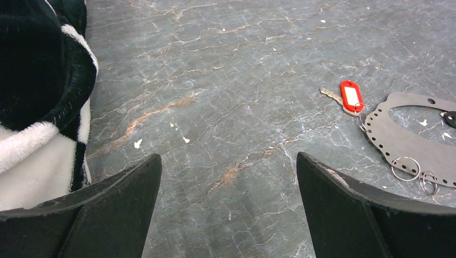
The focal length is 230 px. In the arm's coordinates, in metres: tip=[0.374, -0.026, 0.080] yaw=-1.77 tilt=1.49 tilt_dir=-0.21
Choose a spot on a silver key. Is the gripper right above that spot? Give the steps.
Silver key: at (323, 91)
Spot straight below the gripper: (227, 194)
Error right in the image ~ 0.116 m
Error up in the image ~ 0.126 m
Image right, in the arm's axes = (cos(yaw), sin(yaw)) = (cos(-1.77), sin(-1.77)) = (-0.198, -0.980)
Image up, in the arm's axes = (-sin(yaw), cos(yaw)) = (0.980, -0.198)
Move = error right * image right + error up * image up = 0.116 * (-0.198, -0.980) + 0.126 * (0.980, -0.198) = (0.101, -0.139) m
Goal = tip + move = (0.374, -0.026) + (0.101, -0.139) = (0.475, -0.165) m
Distance to move = sqrt(0.101**2 + (-0.139)**2) = 0.172 m
Lined up (within 0.02 m)? 0.172 >= 0.02, so no
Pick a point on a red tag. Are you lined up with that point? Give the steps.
Red tag: at (354, 104)
Spot straight below the gripper: (227, 194)
Error right in the image ~ 0.146 m
Error up in the image ~ 0.104 m
Image right, in the arm's axes = (cos(yaw), sin(yaw)) = (cos(-1.77), sin(-1.77)) = (-0.198, -0.980)
Image up, in the arm's axes = (-sin(yaw), cos(yaw)) = (0.980, -0.198)
Move = error right * image right + error up * image up = 0.146 * (-0.198, -0.980) + 0.104 * (0.980, -0.198) = (0.073, -0.164) m
Goal = tip + move = (0.374, -0.026) + (0.073, -0.164) = (0.447, -0.190) m
Distance to move = sqrt(0.073**2 + (-0.164)**2) = 0.180 m
Lined up (within 0.02 m)? 0.180 >= 0.02, so no
